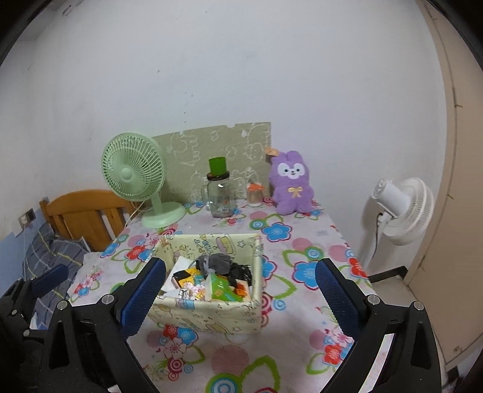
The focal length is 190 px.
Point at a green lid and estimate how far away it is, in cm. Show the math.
Pixel: (218, 166)
Opposite edges: (216, 157), (219, 176)
Apparent size = sqrt((219 - 216)**2 + (176 - 157)**2) = 19 px
Real size ~ 5.6 cm
Distance from the camera = focal length * real size / apparent size = 190 * 5.6 / 19 = 56.0 cm
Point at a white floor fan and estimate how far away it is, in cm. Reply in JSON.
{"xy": [398, 209], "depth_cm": 51.4}
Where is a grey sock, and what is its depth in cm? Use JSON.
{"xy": [219, 263], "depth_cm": 30.6}
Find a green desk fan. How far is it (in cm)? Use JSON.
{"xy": [136, 178], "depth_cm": 45.6}
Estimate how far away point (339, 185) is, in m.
0.685
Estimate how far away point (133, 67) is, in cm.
47.7
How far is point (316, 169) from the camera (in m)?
0.661
